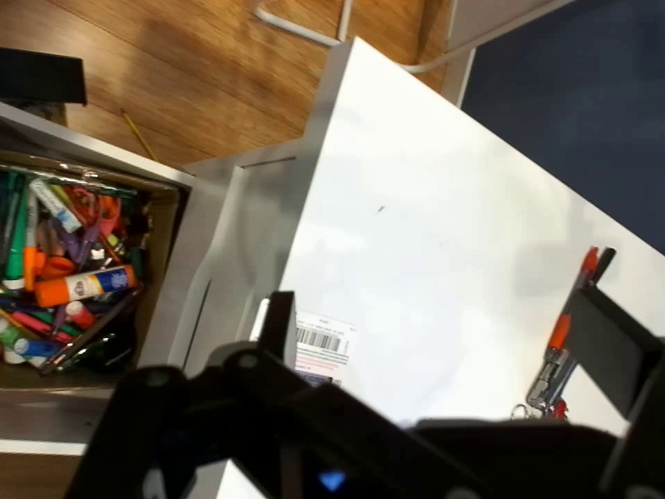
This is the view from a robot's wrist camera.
Find the depth of the spot at (371, 126).
[1] 367 mm
[2] 1295 mm
[3] 2434 mm
[4] 690 mm

1

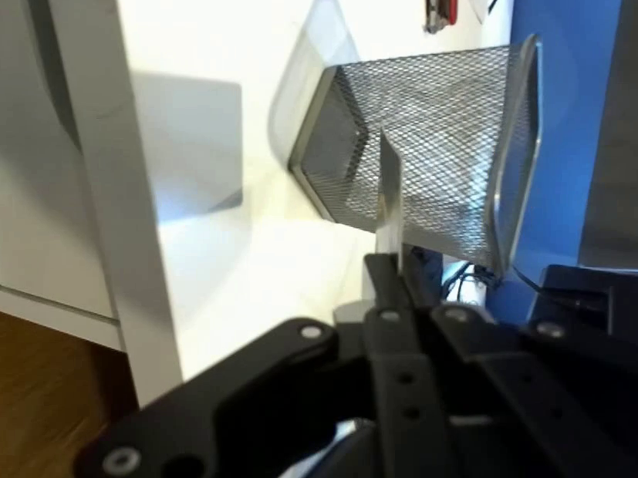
Find the depth of the spot at (447, 155).
[1] 91 mm
[2] 271 mm
[3] 157 mm
[4] 467 mm

2

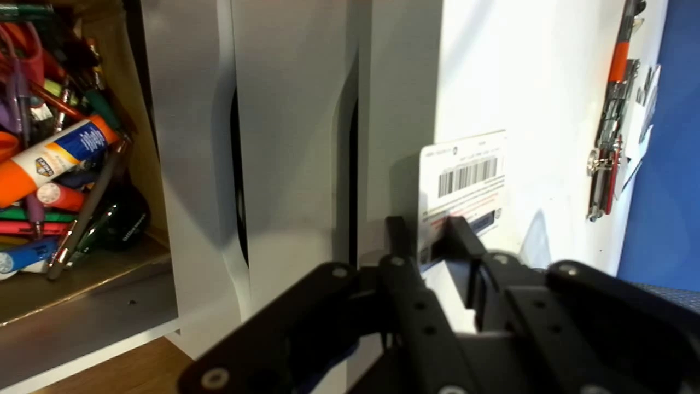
Find the depth of the spot at (157, 219).
[1] 723 mm
[2] 195 mm
[3] 375 mm

3

